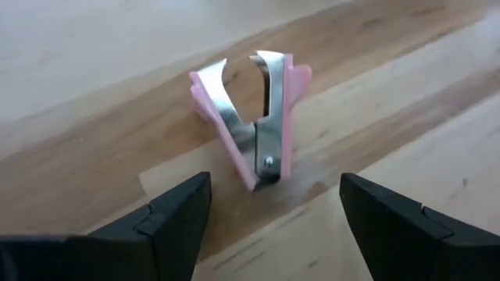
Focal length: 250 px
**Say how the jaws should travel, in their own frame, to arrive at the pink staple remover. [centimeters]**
left 1 centimeter, up 2 centimeters, back 0 centimeters

